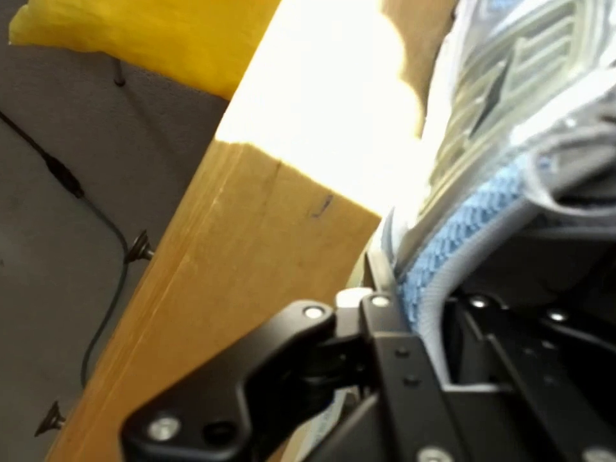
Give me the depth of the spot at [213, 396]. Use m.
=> 0.091 meters.
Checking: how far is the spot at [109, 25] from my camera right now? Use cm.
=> 43.5 centimeters.
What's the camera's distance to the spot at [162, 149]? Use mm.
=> 973 millimeters.
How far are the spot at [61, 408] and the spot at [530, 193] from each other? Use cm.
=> 132.4 centimeters.
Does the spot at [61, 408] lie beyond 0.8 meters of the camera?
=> Yes.
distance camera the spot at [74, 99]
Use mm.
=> 935 millimeters.
